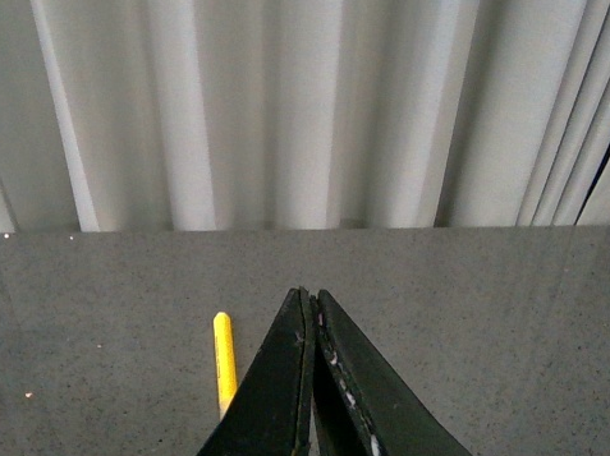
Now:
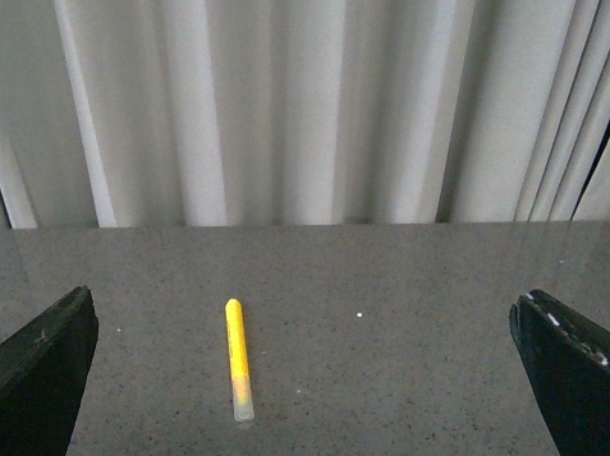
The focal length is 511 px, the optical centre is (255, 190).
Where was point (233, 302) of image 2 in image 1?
[222, 315]
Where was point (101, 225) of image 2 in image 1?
[83, 229]
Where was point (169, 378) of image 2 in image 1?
[152, 401]
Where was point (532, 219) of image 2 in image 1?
[535, 223]
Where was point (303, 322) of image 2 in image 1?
hidden
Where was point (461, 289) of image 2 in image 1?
[462, 300]
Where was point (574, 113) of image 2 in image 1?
[582, 114]
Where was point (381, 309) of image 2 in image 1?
[379, 323]
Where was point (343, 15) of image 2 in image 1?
[340, 9]
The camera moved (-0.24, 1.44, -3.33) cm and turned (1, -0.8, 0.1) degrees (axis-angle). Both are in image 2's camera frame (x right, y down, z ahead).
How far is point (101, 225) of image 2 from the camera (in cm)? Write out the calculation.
Same point in image 1: (83, 229)
Lens distortion: small
Corrected for the turn = (83, 229) rotated by (-1, 0.8, -0.1) degrees = (91, 238)
Shift in y = 238 - 225 = 13 px
Pixels from centre = 238 - 190 = 48 px
Depth = (focal length * move down - pixels from centre * move ahead) / shift = (511 * 1.44 - 48 * (-3.33)) / 13 = (735.84 - (-159.84)) / 13 = 895.68 / 13 = 68.9 cm
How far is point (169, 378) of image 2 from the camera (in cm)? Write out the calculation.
Same point in image 1: (152, 401)
Lens distortion: small
Corrected for the turn = (152, 401) rotated by (-1, 0.8, -0.1) degrees = (159, 411)
Shift in y = 411 - 378 = 33 px
Pixels from centre = 411 - 190 = 221 px
Depth = (focal length * move down - pixels from centre * move ahead) / shift = (511 * 1.44 - 221 * (-3.33)) / 33 = (735.84 - (-735.93)) / 33 = 1471.77 / 33 = 44.6 cm
